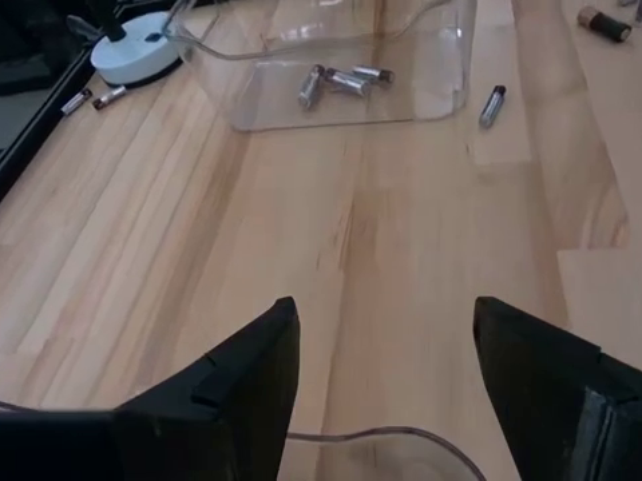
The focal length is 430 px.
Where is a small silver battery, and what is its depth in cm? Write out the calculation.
Pixel: (343, 80)
Edges: (324, 76), (370, 89)
Size in the image = sqrt((370 - 324)^2 + (89 - 76)^2) = 48 px
Physical size ≈ 3.9 cm
Distance from the camera = focal length * physical size / size in the image = 430 * 3.9 / 48 = 34.9 cm
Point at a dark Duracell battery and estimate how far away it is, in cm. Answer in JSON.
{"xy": [593, 19], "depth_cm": 38.7}
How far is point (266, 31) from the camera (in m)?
0.53
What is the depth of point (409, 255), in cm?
30.1
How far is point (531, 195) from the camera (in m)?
0.31
